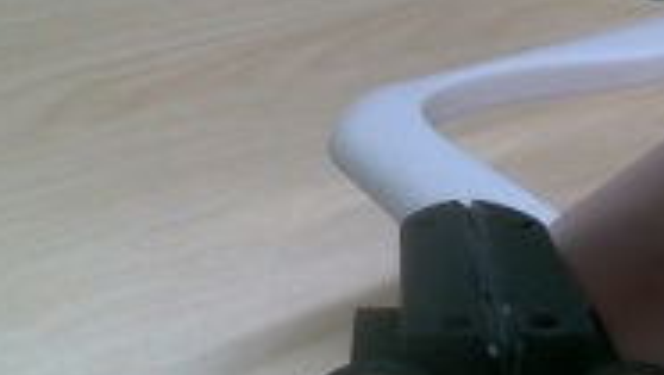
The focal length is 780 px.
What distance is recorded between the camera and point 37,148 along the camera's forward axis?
0.325 meters

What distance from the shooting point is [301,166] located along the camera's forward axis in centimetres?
34.5

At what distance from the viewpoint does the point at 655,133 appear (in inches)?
15.21

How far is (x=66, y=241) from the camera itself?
31.6 centimetres

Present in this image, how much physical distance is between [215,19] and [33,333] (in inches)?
6.16

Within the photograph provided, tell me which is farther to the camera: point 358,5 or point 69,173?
point 358,5

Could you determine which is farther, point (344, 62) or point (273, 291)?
point (344, 62)

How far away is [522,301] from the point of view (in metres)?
0.084

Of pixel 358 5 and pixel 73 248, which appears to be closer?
pixel 73 248

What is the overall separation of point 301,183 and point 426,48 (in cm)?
9.5

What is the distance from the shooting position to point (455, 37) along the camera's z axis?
381 mm

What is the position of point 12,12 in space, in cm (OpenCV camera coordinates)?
(-13.5, -7.4, 34.3)

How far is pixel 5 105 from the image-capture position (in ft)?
1.078

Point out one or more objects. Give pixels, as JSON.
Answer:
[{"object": "white carrying handle", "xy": [597, 73]}]

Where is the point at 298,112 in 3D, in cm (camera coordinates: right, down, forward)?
(-1.4, -3.4, 35.3)

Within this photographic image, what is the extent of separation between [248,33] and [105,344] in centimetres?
15.0

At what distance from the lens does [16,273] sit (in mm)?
308
